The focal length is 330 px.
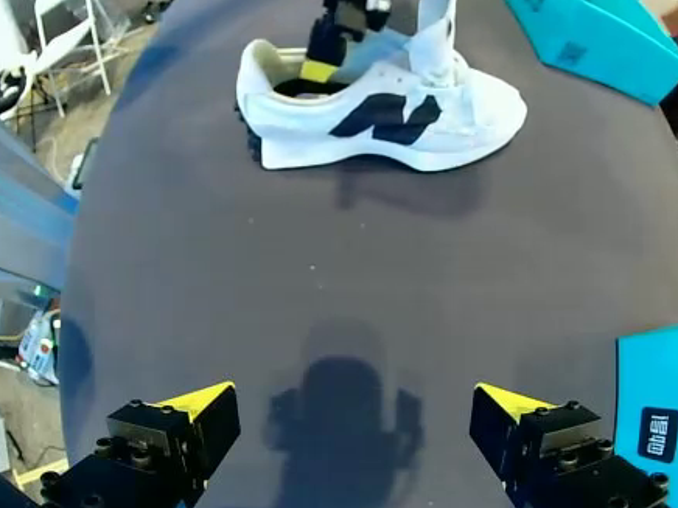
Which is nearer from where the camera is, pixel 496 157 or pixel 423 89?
pixel 423 89

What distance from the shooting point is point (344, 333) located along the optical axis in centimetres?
27.3

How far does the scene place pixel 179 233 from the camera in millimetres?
303

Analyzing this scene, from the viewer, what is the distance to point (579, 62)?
0.341 metres

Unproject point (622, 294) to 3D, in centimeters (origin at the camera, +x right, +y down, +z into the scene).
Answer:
(32.8, 4.2, 27.1)

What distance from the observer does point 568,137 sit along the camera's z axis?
1.080 ft

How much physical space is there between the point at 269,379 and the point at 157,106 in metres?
0.368

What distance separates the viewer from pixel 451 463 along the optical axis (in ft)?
0.774

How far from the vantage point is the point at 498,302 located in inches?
10.86

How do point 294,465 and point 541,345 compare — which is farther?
point 541,345

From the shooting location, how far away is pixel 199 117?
345 mm

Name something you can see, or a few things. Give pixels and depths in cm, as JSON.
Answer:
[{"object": "white shoe", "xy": [381, 121], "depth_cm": 26.2}]

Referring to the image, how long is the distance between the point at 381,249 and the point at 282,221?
0.096 metres

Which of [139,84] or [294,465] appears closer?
[294,465]

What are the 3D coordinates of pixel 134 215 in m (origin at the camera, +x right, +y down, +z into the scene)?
(-0.227, -0.046, 0.311)

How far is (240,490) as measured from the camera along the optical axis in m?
0.233

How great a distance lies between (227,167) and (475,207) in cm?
25.6

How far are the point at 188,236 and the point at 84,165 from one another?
36.08 inches
